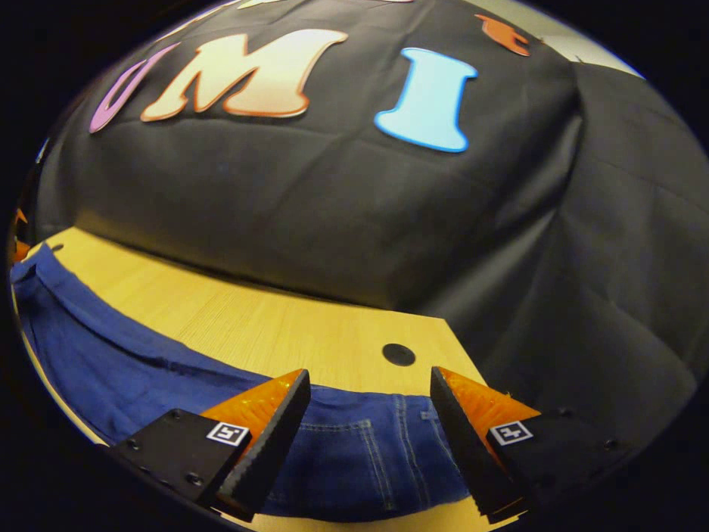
Q1. farther from camera: the spot at (575, 205) or the spot at (368, 125)?
A1. spot at (575, 205)

Q2. What's the z-distance of the spot at (478, 150) from the camera, in cm?
A2. 36.1

Q3. Using depth, how far is the spot at (575, 205) from the spot at (374, 379), in cm?
A3. 66.1

Q4. Farther one, the spot at (374, 379) or the spot at (310, 253)?
A4. spot at (310, 253)

Q5. Of the spot at (284, 296) and the spot at (250, 368), which lies nearer to the camera?
A5. spot at (250, 368)

